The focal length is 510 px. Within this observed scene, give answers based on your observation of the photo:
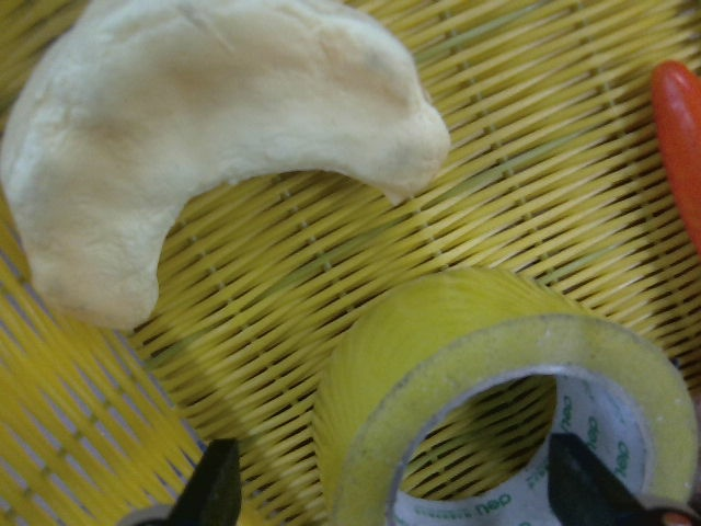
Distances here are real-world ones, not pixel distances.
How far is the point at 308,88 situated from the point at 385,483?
104 millimetres

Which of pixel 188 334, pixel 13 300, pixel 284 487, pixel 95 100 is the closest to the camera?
pixel 95 100

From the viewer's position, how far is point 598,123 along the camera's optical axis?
0.170 meters

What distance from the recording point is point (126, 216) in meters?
0.124

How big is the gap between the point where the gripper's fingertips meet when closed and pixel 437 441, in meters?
0.040

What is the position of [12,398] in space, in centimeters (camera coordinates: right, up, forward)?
(-9.2, -3.6, 13.7)

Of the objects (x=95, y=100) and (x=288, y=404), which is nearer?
(x=95, y=100)

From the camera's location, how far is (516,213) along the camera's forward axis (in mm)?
174

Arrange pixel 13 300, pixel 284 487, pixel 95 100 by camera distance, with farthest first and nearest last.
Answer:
pixel 284 487
pixel 13 300
pixel 95 100

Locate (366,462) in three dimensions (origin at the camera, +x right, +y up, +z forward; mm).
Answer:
(4, -53, 135)

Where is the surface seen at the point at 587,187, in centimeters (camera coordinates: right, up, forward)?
(8.1, 2.7, 17.6)

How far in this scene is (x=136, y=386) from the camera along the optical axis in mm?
162

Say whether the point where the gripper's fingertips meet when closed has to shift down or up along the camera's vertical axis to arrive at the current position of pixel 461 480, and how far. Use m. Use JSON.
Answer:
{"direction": "down", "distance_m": 0.027}

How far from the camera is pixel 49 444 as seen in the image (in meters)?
0.142

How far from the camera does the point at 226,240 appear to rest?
0.161m

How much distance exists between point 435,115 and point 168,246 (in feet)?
0.292

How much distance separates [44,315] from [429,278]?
11.8 centimetres

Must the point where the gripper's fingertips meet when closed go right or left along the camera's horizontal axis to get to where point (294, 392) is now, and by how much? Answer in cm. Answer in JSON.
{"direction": "left", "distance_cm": 3.3}

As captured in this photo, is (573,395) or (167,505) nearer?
(167,505)

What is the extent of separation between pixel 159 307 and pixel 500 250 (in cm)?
11.6

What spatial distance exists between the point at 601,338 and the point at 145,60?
0.129 metres

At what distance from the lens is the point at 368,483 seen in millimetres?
137

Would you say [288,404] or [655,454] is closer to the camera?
[655,454]

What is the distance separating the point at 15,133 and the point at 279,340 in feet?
0.317

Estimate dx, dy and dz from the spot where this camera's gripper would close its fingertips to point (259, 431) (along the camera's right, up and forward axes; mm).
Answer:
(-45, -1, 20)

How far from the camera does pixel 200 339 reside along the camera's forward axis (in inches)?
6.62

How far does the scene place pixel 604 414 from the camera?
16.8 cm
